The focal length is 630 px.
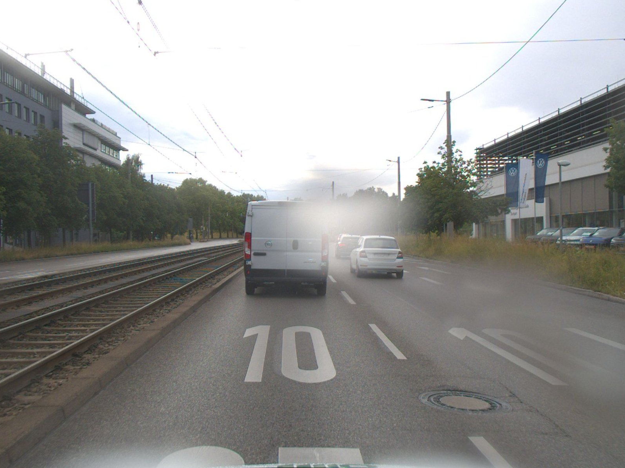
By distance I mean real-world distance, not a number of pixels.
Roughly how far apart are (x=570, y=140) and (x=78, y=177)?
5463 cm

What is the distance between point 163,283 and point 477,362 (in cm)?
1307

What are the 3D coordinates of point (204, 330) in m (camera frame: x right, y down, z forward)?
(-1.65, 1.42, 9.67)

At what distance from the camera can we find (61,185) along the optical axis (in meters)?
54.4

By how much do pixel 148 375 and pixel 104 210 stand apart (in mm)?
67858

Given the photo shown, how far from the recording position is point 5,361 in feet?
25.2

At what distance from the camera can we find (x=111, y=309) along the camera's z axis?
42.2ft

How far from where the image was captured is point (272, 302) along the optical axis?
45.1 ft

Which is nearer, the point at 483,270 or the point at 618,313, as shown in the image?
the point at 618,313

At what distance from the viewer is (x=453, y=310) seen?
1307cm

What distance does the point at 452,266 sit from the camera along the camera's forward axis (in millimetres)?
30586

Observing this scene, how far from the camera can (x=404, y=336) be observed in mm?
9426

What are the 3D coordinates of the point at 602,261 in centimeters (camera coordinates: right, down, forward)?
(860, 79, 1896)

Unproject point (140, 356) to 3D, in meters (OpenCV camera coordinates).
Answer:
(-2.06, 1.40, 7.50)

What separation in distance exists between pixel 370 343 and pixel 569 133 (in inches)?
2790

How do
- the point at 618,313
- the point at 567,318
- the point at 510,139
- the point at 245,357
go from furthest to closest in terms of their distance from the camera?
the point at 510,139 > the point at 618,313 > the point at 567,318 > the point at 245,357

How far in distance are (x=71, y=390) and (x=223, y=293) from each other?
9.90 m

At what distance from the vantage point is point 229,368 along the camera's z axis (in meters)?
7.02

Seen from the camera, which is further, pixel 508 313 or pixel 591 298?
pixel 591 298

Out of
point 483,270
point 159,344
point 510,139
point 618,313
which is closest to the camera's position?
point 159,344

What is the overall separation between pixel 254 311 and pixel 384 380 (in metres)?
5.89

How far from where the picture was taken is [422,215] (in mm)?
50457

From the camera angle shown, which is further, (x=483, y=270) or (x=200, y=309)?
(x=483, y=270)
